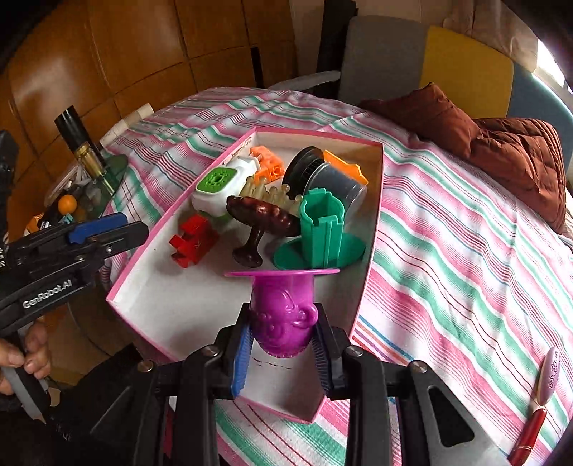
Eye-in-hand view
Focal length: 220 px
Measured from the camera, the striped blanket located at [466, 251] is 0.17m away.
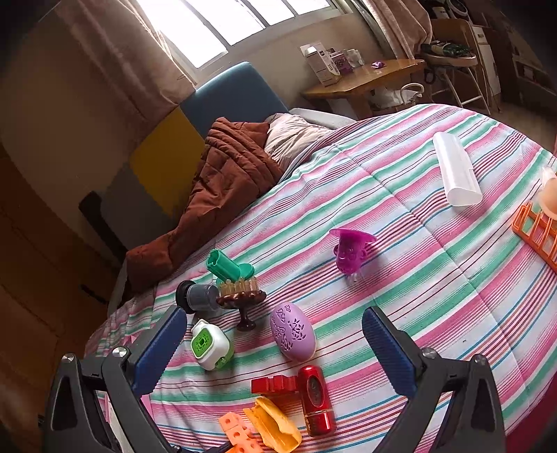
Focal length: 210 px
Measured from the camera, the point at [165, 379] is 0.27m away.
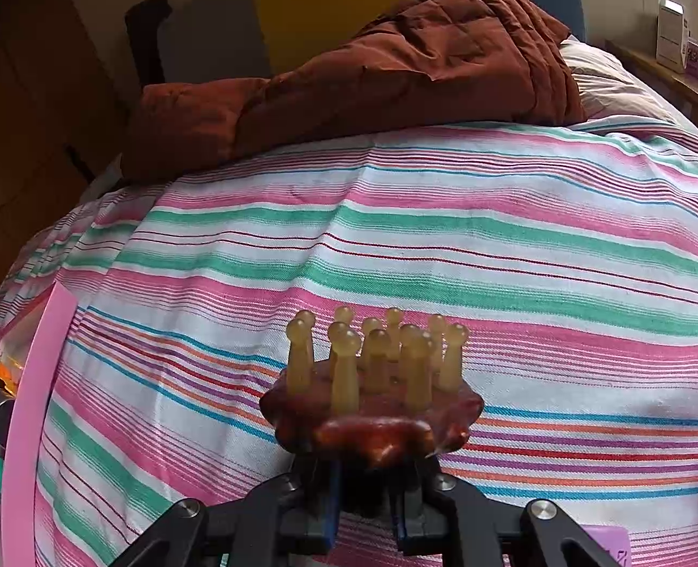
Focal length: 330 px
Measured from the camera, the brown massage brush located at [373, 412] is 0.07m away.
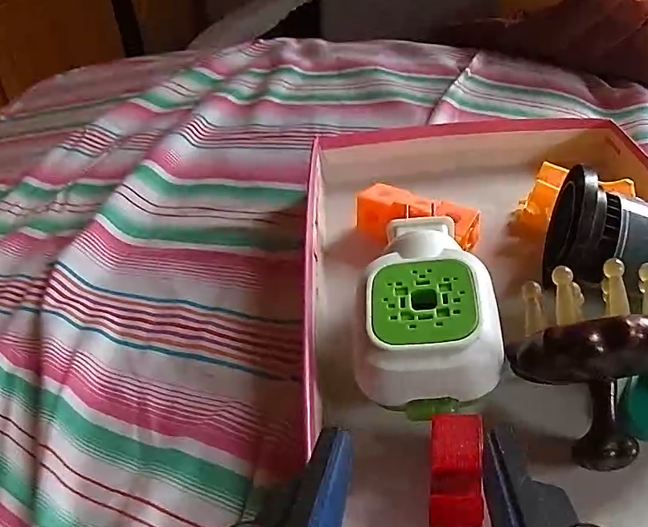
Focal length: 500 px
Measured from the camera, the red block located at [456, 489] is 0.13m away.
